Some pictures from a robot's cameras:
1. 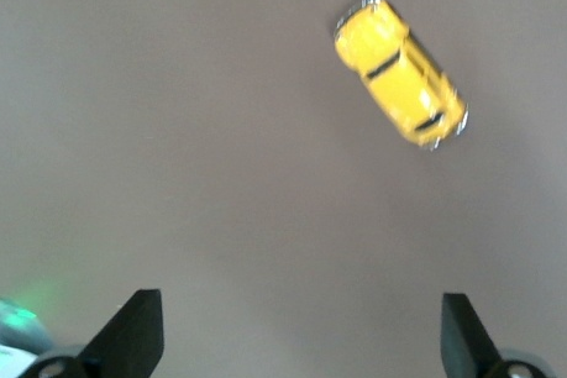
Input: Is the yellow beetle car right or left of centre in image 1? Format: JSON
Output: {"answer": "right"}
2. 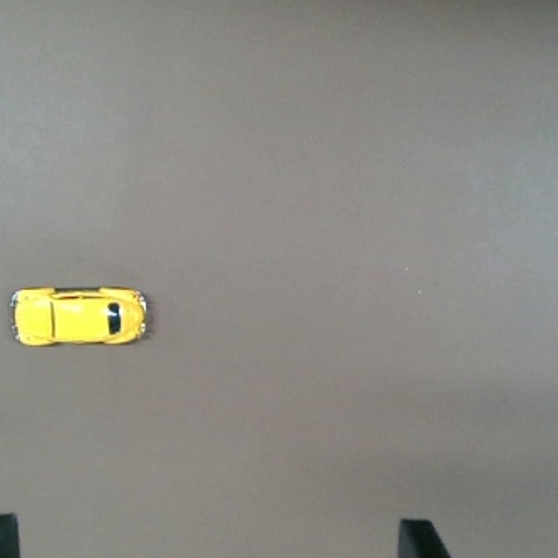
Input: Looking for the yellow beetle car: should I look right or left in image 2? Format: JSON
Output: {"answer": "left"}
